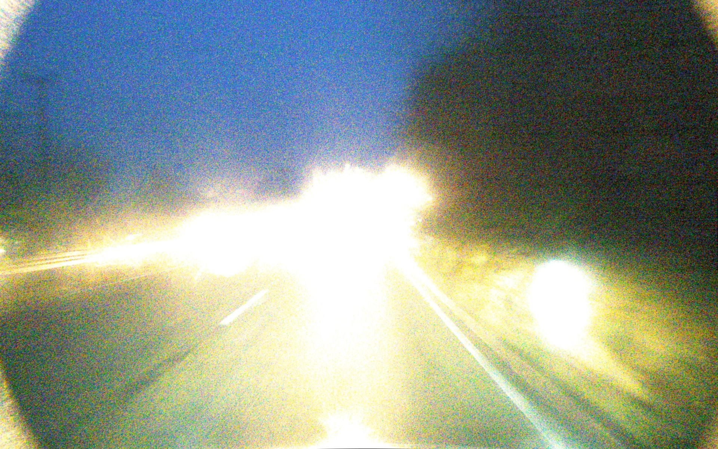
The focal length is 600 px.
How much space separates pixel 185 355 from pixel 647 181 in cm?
843

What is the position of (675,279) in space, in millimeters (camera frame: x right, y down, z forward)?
(3171, 573, 6167)

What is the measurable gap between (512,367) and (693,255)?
2428 mm

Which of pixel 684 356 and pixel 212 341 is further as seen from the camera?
pixel 212 341

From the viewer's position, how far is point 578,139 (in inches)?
538

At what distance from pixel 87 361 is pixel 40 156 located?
55.6 ft

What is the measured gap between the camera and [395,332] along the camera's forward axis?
8348 millimetres

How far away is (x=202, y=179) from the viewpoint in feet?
81.5

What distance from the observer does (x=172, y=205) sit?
24.5 m

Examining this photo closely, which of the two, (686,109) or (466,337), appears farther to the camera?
(686,109)

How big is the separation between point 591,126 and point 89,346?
1051 centimetres

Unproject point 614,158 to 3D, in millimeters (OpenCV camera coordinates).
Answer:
(5337, -1278, 12924)

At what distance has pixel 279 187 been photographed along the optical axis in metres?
52.7

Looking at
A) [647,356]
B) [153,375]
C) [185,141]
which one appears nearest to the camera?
[647,356]

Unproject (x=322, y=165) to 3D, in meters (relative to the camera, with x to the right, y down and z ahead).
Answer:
(-3.68, -4.61, 52.97)

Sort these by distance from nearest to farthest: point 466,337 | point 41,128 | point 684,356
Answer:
1. point 684,356
2. point 466,337
3. point 41,128

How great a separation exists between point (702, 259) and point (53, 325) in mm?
8498

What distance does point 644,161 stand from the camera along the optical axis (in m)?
11.3

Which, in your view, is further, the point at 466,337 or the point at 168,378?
the point at 466,337

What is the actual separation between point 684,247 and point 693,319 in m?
1.88

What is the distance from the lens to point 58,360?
6420mm

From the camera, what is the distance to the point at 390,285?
47.3 ft

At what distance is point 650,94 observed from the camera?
9563 millimetres
